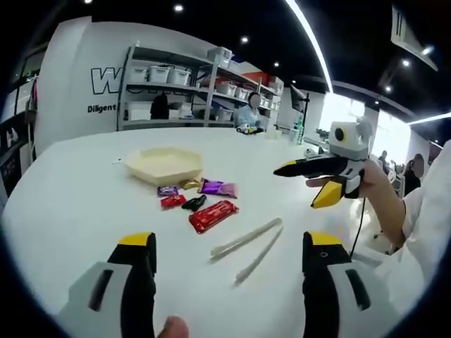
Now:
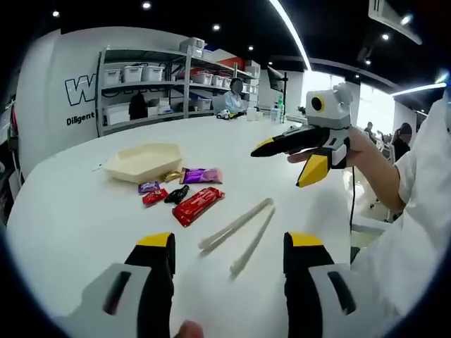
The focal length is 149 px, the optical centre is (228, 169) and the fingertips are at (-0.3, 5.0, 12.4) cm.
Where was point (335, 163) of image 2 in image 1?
[348, 192]
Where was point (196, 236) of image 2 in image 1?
[209, 243]
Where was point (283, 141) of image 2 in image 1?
[304, 165]
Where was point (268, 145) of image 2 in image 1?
[290, 166]
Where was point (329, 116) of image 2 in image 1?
[349, 147]
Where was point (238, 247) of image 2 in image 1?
[245, 258]
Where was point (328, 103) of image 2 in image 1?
[349, 134]
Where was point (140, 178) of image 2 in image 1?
[160, 181]
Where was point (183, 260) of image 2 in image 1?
[193, 264]
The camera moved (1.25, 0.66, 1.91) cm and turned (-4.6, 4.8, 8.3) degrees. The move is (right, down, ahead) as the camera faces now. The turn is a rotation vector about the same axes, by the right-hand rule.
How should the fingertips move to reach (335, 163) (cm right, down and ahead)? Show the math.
In image 1: (348, 192)
Lens distortion: too large to triangulate
Depth by eye ~ 16.0 cm
Right of the camera ~ 14.0 cm
Down from the camera ~ -0.7 cm
Offset = (right, down, depth) - fingertips = (14.0, -0.7, 16.0) - (-0.3, 5.0, 12.4) = (14.3, -5.7, 3.6) cm
Between the fingers? no
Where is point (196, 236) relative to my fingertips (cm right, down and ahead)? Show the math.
In image 1: (209, 243)
Lens distortion: too large to triangulate
Depth by eye ~ 17.6 cm
Right of the camera ~ -4.1 cm
Down from the camera ~ 8.7 cm
Offset = (right, down, depth) - fingertips = (-4.1, 8.7, 17.6) - (-0.3, 5.0, 12.4) = (-3.8, 3.7, 5.2) cm
Between the fingers? no
